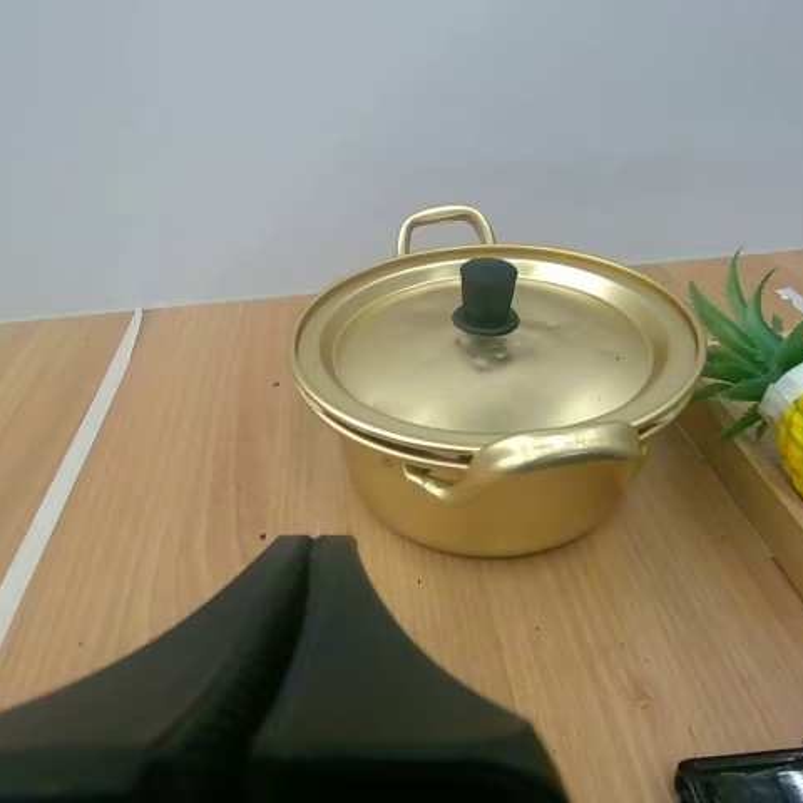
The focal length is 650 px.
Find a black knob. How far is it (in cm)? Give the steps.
Pixel: (485, 313)
Edges: (486, 258), (486, 335)
Size in pixels = 335 - 258 = 77 px
Physical size ≈ 3.1 cm
Distance from the camera = focal length * physical size / size in pixels = 650 * 3.1 / 77 = 26.2 cm
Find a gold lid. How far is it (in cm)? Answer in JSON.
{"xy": [601, 347], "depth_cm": 26.0}
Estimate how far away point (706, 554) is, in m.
0.263
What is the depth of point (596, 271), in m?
0.309
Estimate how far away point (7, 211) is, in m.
0.432
